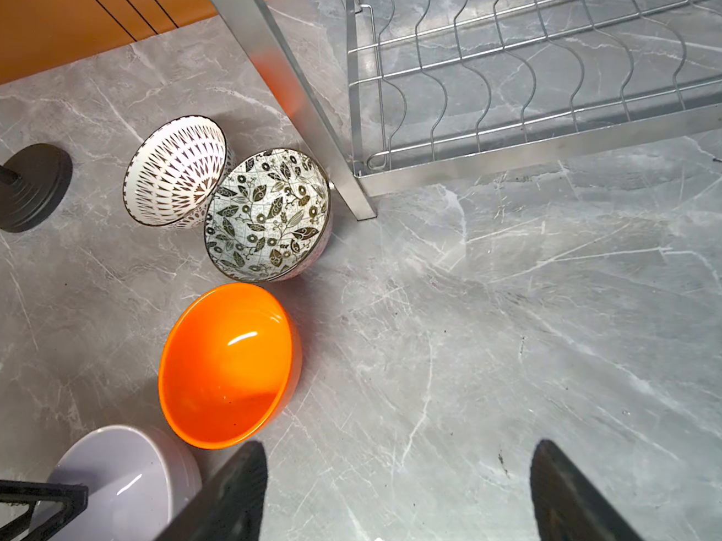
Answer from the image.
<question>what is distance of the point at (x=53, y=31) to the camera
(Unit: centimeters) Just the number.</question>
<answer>57.2</answer>
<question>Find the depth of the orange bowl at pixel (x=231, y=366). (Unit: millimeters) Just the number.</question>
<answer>331</answer>
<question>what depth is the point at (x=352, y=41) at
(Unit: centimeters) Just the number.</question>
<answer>41.1</answer>
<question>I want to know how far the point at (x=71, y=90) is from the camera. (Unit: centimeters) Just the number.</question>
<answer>56.6</answer>
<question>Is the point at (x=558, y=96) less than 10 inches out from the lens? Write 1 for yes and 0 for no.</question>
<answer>0</answer>
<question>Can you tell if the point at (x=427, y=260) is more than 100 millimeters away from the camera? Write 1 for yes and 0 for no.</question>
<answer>1</answer>
